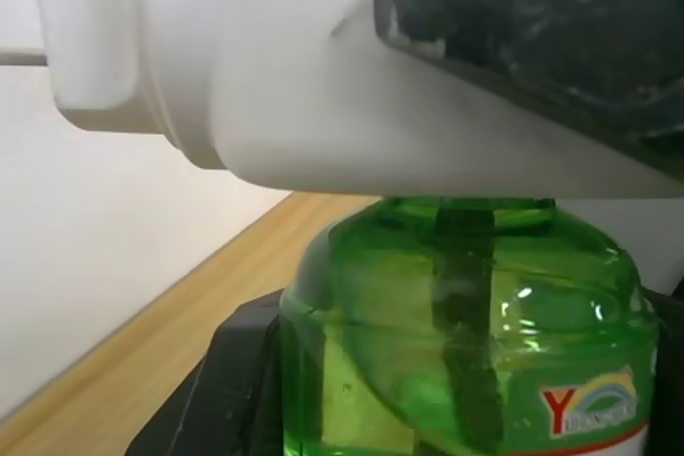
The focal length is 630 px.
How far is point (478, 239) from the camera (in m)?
0.07
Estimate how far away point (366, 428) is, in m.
0.07
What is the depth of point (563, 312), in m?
0.06
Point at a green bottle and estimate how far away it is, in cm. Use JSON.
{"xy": [470, 338], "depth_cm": 6.2}
